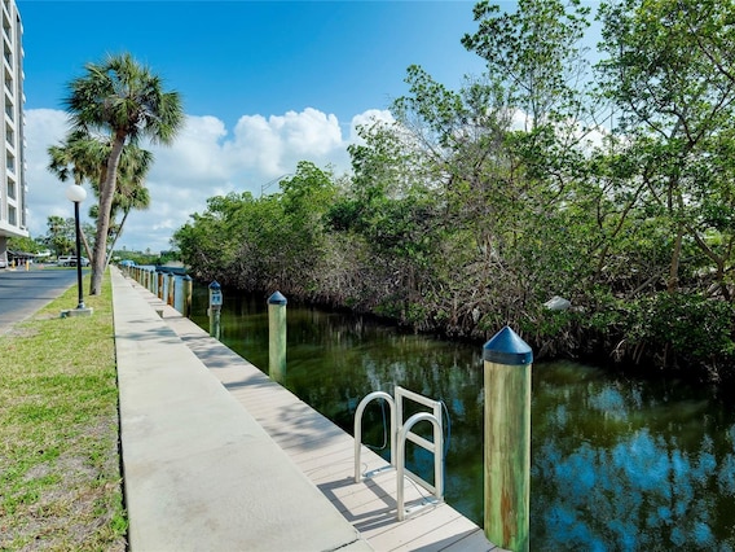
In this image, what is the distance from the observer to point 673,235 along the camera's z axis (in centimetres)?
921

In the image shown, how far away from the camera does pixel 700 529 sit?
163 inches

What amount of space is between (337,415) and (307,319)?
36.8 feet

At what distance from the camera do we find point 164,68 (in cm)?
1510

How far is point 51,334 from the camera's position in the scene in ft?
28.8

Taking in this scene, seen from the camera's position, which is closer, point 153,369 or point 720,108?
point 153,369

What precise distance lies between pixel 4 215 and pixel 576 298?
4100 cm

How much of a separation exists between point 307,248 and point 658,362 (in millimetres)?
16084

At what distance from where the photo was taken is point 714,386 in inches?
338

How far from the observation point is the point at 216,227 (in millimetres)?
34842

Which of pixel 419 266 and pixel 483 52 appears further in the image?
pixel 419 266

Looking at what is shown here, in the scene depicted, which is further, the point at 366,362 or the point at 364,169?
the point at 364,169

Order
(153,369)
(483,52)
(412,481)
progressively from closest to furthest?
(412,481) → (153,369) → (483,52)

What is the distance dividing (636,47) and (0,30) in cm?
4315

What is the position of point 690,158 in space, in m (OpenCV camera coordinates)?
(6.55, -2.37, 8.84)

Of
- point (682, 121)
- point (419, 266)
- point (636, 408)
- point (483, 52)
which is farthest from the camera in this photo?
point (419, 266)

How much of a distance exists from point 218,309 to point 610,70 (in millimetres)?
10565

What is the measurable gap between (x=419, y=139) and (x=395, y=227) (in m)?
2.81

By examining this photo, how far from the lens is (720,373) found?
8.83 m

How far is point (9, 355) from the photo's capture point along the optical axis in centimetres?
701

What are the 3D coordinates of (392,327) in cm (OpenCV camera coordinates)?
(92, 185, 1593)

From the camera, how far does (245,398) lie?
571cm

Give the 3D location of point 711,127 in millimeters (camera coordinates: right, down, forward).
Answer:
(6822, -2942, 8645)
